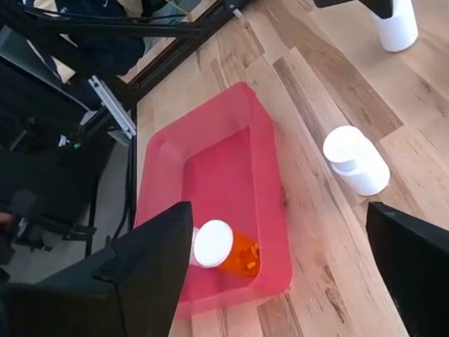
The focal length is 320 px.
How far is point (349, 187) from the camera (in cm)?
32.9
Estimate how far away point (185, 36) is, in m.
0.676
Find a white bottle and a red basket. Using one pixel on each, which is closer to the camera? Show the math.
White bottle: pixel (351, 152), depth ≈ 26.5 cm
Red basket: pixel (212, 167), depth ≈ 47.4 cm
Comparison: 26.5 < 47.4
Closer to the camera: white bottle
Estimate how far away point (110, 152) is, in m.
2.793
